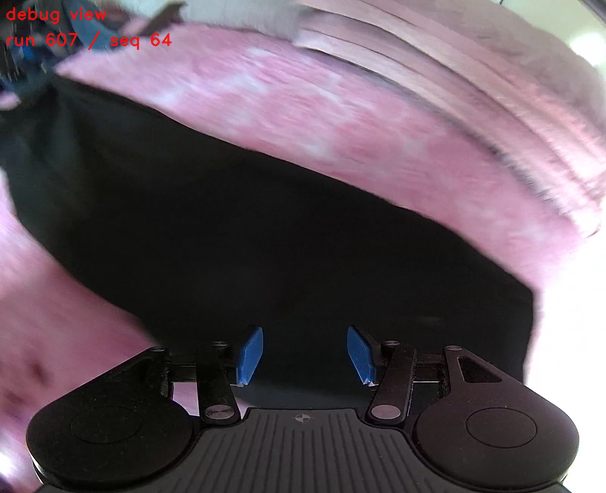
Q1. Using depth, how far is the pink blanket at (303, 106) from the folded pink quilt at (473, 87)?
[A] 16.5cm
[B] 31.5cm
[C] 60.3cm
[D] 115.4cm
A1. B

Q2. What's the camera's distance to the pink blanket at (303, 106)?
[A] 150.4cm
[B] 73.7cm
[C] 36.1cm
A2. C

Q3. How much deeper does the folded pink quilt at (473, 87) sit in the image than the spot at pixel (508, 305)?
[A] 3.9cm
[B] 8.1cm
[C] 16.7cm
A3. B

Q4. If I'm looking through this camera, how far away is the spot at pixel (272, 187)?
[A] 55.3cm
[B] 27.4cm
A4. B

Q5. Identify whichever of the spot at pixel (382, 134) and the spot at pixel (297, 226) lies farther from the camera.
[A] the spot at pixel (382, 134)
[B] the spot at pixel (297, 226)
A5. A

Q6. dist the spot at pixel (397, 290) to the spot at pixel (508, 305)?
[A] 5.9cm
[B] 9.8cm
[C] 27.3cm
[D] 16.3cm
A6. D

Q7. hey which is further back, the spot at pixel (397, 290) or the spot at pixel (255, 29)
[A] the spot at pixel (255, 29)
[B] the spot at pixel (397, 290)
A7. A

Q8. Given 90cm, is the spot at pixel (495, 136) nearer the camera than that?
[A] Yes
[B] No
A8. A

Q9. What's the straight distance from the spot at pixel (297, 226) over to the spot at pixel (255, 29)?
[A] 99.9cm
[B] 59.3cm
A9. B

